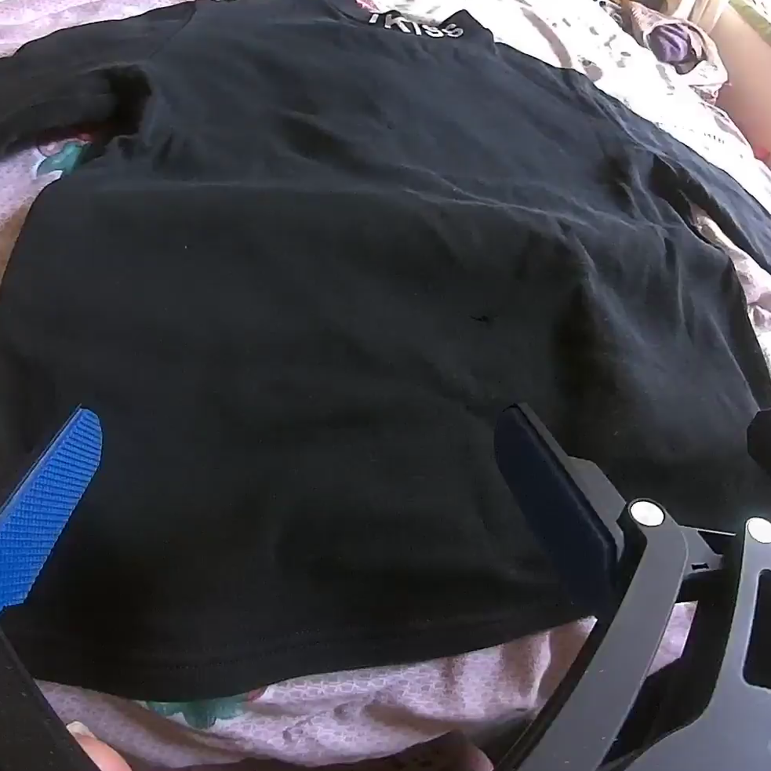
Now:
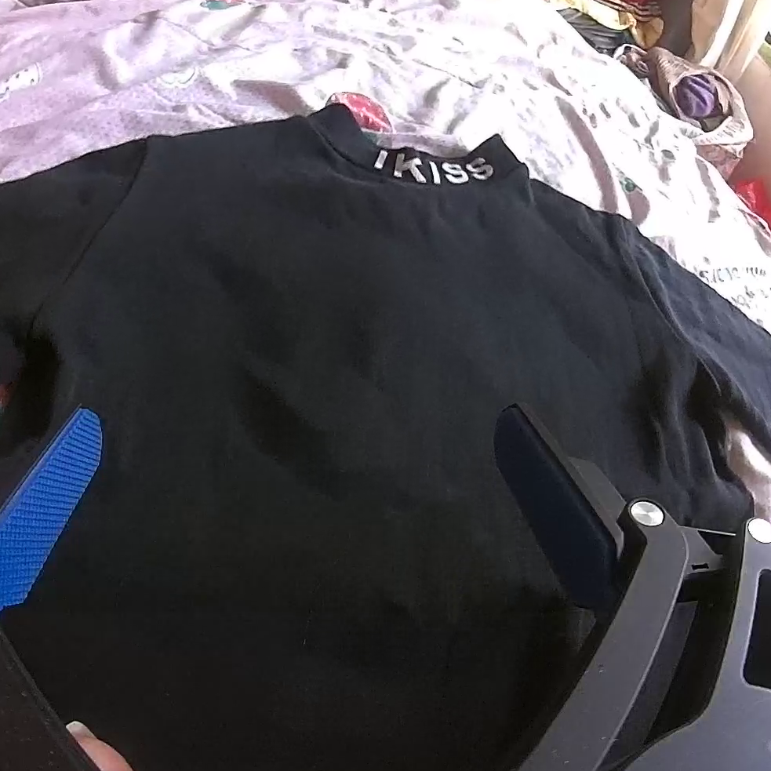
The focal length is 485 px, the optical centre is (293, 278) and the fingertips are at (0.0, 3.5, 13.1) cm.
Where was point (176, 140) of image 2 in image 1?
[219, 2]
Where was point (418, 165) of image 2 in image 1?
[403, 22]
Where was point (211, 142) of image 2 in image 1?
[245, 3]
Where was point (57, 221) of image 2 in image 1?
[129, 41]
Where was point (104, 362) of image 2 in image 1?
[178, 106]
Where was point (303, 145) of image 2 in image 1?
[315, 7]
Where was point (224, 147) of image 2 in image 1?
[255, 6]
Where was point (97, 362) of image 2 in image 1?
[173, 106]
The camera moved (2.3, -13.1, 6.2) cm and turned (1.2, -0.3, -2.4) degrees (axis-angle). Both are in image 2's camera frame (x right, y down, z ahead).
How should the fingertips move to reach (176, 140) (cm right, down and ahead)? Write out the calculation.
Same point in image 1: (219, 2)
Lens distortion: too large to triangulate
Depth: about 28.1 cm
Right of the camera: about -7.1 cm
Down from the camera: about -8.4 cm
From the fingertips = (right, down, depth) - fingertips = (-7.1, -8.4, 28.1) - (0.0, 3.5, 13.1) = (-7.1, -11.9, 15.0) cm
Is that point where the fingertips would close? no
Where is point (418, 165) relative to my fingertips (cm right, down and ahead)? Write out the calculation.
Same point in image 1: (403, 22)
Lens distortion: too large to triangulate
Depth: about 30.6 cm
Right of the camera: about 8.2 cm
Down from the camera: about -7.4 cm
From the fingertips = (right, down, depth) - fingertips = (8.2, -7.4, 30.6) - (0.0, 3.5, 13.1) = (8.2, -10.9, 17.5) cm
Is that point where the fingertips would close? no
